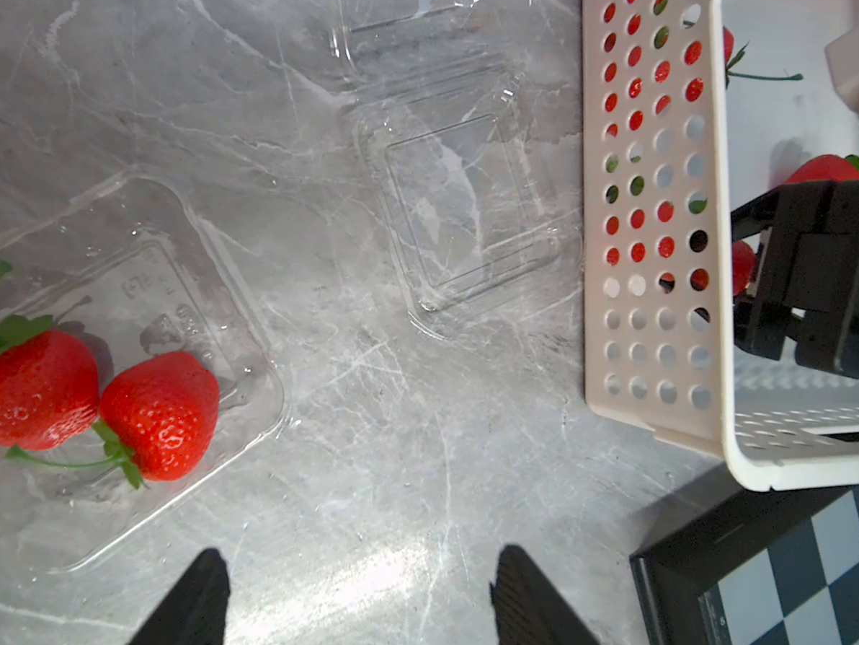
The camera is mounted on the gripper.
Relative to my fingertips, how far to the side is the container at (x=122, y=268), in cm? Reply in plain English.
My estimate is 9.9 cm to the left.
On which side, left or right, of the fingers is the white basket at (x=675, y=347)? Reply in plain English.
Right!
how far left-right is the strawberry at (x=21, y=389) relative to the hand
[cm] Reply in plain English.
Looks like 11.0 cm to the left.
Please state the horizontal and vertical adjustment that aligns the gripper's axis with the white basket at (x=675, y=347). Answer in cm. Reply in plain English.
You'd move 13.0 cm to the right and 2.1 cm down.
